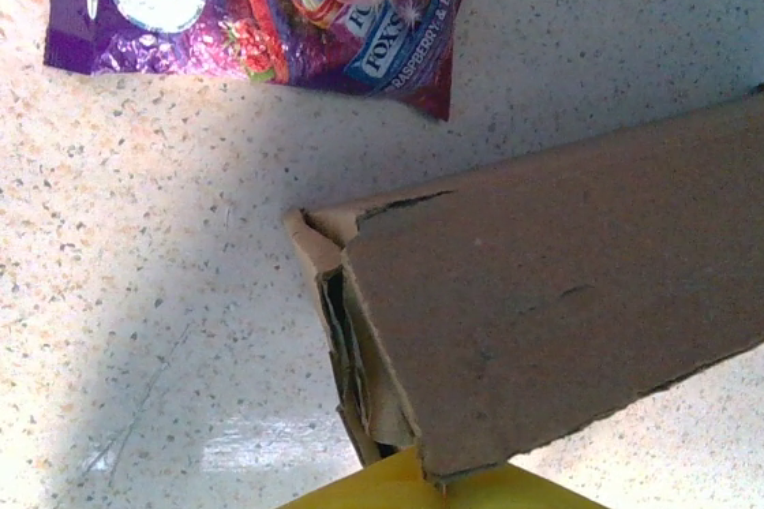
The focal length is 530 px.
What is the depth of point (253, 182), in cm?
23.8
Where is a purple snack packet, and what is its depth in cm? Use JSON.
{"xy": [261, 10], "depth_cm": 19.3}
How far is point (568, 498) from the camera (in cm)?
7.0
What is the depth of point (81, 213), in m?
0.220
